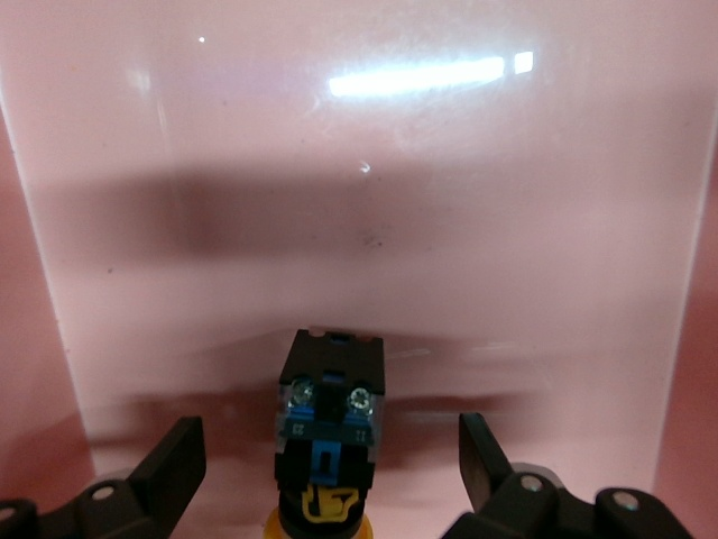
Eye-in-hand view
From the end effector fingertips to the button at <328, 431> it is 4.4 cm.
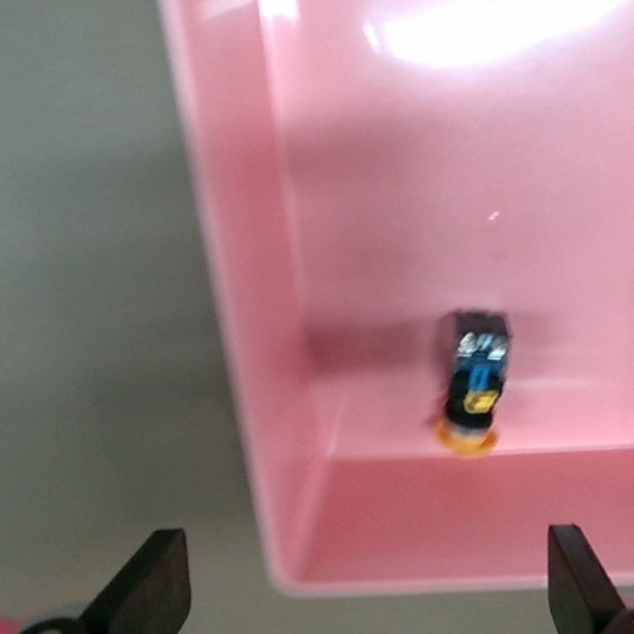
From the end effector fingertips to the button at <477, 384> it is 18.2 cm.
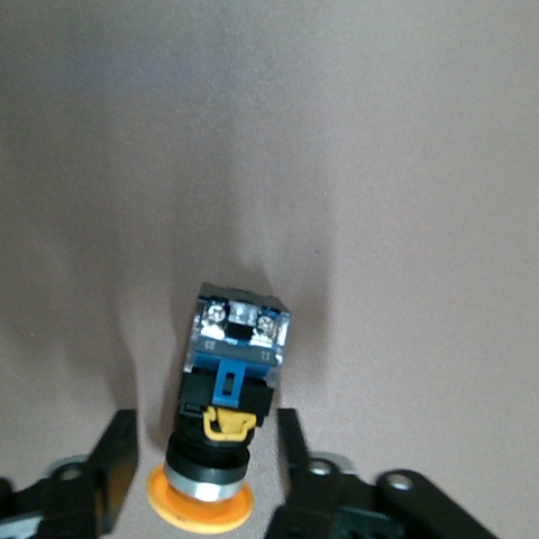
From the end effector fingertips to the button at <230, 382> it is 4.0 cm.
